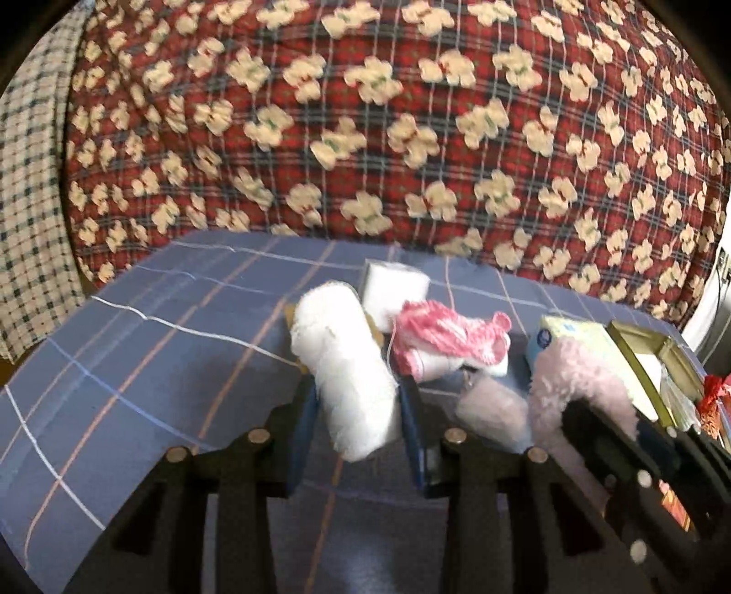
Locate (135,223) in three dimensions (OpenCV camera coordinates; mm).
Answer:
(-505, -203, 461)

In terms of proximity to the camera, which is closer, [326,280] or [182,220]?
[326,280]

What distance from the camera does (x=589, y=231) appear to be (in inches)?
13.82

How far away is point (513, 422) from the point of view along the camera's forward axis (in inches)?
6.16

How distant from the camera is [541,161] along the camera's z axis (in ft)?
0.99

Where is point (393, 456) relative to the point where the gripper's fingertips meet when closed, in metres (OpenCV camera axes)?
(0.022, 0.053, 0.024)

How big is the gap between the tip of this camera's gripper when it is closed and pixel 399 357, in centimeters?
7.7

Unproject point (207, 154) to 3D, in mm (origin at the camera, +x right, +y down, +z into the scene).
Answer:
(-253, -265, 365)

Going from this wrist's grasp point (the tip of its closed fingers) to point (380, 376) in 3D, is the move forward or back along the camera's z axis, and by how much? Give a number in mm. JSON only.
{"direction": "back", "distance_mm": 21}

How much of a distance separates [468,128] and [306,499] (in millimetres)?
427

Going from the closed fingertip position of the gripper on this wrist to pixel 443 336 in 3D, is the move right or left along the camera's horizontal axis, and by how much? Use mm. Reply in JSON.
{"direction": "right", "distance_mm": 59}

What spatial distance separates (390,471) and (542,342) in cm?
17.3

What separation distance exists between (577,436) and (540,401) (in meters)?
0.02

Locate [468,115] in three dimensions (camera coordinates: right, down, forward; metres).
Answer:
(0.147, -0.262, 0.283)

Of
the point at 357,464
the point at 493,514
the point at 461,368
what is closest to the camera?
the point at 493,514

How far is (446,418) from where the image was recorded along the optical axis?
0.09 meters

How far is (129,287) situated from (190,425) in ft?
0.81

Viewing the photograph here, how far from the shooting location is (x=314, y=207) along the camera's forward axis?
40.7 centimetres

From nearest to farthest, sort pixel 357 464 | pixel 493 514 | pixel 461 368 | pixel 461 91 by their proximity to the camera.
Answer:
pixel 493 514 < pixel 357 464 < pixel 461 368 < pixel 461 91

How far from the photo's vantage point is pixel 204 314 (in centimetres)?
24.8

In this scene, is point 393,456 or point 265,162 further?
point 265,162

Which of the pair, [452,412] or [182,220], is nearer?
[452,412]

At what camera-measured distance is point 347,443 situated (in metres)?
0.10

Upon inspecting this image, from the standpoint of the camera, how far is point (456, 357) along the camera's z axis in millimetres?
190

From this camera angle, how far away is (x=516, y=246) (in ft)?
1.30

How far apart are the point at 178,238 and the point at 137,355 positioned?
0.31 meters

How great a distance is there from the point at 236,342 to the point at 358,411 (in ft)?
0.53
